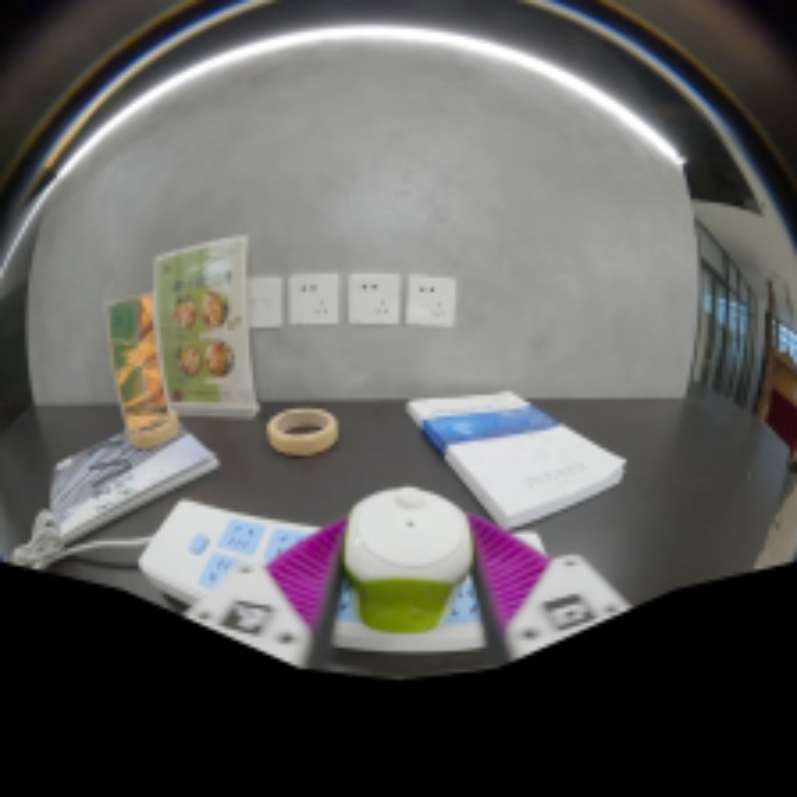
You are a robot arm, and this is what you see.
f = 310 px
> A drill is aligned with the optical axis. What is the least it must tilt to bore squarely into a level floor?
69 degrees.
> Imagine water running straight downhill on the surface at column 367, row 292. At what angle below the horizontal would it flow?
90 degrees.
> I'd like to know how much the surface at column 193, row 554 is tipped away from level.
2 degrees.
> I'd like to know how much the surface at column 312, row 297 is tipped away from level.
89 degrees.
